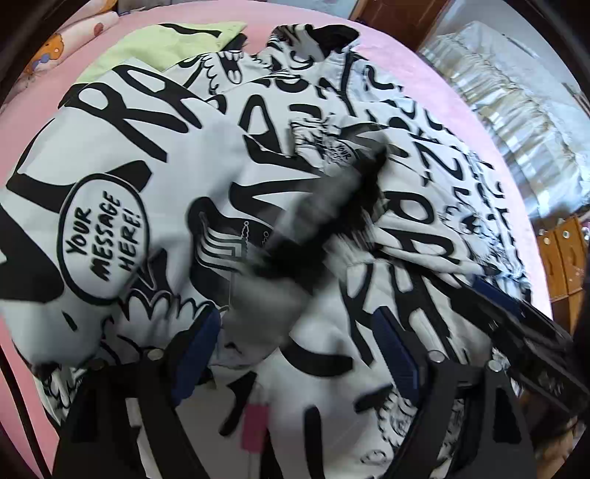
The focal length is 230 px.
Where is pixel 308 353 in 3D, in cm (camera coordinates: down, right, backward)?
(6.4, 0.9, -12.9)

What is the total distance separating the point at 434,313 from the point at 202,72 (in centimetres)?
35.4

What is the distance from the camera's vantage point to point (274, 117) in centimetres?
20.9

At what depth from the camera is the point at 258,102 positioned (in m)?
0.210

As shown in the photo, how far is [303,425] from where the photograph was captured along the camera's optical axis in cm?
10.1

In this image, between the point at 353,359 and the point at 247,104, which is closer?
the point at 353,359

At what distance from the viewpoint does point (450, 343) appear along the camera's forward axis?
0.427 ft

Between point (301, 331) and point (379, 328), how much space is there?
5.4 cm

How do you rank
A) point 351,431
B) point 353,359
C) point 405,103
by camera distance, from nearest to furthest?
point 351,431 < point 353,359 < point 405,103

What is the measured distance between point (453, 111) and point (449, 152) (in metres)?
0.323

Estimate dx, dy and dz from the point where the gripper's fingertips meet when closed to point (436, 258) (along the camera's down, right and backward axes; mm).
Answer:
(-27, 121, -34)

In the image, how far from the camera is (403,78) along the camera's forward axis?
41.4 cm

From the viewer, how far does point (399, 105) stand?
0.953 feet

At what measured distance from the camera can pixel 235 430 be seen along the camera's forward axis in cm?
9.6

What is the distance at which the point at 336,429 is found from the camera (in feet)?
0.327

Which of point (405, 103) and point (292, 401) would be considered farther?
point (405, 103)

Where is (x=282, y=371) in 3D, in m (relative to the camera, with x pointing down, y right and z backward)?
(0.073, -0.007, -0.121)

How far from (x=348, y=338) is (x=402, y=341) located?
0.207 ft

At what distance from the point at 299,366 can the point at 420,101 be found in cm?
54.7

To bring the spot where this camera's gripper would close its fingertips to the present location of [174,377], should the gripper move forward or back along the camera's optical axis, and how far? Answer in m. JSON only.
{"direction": "back", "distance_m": 0.071}

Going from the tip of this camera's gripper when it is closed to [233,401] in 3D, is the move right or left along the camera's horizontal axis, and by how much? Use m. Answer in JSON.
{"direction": "left", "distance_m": 0.034}

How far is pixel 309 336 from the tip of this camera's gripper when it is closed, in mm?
23

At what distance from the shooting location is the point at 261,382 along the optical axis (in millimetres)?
115

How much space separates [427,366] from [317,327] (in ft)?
0.271

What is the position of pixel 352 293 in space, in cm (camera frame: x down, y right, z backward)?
(3.1, 4.1, -15.4)

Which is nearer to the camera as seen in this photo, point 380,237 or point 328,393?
point 328,393

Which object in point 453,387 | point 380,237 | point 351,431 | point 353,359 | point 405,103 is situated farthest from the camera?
point 405,103
